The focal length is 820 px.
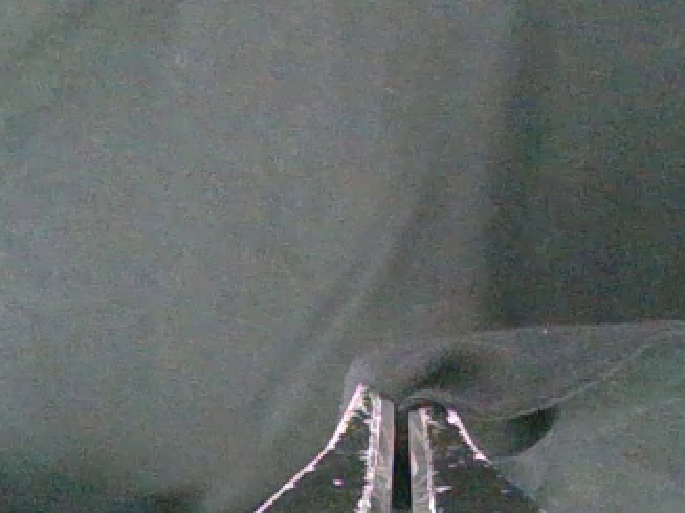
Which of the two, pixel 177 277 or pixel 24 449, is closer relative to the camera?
pixel 177 277

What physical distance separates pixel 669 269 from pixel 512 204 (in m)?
0.053

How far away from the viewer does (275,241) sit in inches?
12.72

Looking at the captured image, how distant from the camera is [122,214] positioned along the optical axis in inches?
14.67

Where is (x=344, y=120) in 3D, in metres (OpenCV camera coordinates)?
(0.001, -0.048, 0.296)

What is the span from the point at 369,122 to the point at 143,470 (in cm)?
20.8

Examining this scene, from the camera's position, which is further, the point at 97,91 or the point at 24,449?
the point at 24,449

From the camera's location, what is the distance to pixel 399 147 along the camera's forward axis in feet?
0.931

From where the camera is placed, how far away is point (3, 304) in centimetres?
43.7

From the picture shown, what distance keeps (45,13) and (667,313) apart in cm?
27.4

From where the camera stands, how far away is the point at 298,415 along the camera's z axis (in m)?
0.329

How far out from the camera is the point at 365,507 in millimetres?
85

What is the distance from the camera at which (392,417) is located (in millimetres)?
118

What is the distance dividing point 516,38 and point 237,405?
0.618 feet

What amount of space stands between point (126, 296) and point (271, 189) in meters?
0.102

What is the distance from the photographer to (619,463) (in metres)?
0.229

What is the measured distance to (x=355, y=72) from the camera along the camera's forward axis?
0.290 meters

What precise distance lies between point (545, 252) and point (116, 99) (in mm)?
204

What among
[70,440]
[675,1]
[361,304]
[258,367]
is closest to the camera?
[675,1]

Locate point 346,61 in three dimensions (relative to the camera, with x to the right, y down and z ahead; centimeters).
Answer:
(0.2, -6.8, 29.2)

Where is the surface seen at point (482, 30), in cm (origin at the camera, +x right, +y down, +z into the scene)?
(4.4, -7.1, 25.9)

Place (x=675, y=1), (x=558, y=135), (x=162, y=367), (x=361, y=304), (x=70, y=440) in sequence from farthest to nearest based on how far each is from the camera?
(x=70, y=440)
(x=162, y=367)
(x=361, y=304)
(x=558, y=135)
(x=675, y=1)

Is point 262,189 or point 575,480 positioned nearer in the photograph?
point 575,480
